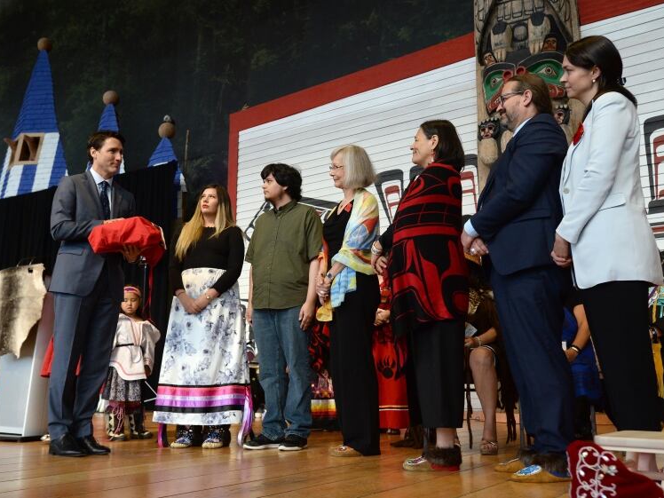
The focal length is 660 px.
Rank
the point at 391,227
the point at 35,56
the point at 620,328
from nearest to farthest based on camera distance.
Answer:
the point at 620,328 → the point at 391,227 → the point at 35,56

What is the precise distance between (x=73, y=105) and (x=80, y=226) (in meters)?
6.73

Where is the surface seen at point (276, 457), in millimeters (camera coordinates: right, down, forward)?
(-232, 873, 2781)

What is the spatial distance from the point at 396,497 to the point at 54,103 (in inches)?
347

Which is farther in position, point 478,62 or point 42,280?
point 478,62

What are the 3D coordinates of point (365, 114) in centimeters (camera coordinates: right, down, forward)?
(32, -129, 641)

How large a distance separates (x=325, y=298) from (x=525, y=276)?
1.03 metres

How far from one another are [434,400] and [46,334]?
226cm

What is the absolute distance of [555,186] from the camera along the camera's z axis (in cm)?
215

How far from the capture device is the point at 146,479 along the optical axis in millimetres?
2171

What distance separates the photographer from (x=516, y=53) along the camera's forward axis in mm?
5238

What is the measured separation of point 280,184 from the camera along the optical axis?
10.9ft

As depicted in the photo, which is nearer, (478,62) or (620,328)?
(620,328)

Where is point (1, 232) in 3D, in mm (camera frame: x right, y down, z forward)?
(-4571, -233, 9151)

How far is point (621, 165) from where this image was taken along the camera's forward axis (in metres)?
1.89

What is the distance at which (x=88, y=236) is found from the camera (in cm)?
298

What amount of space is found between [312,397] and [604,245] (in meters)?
3.50

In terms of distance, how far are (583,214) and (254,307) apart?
70.2 inches

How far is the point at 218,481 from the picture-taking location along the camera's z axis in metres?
2.13

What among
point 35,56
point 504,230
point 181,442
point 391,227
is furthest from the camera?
point 35,56

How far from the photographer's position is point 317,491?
76.1 inches

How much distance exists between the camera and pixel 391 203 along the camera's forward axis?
6.04m
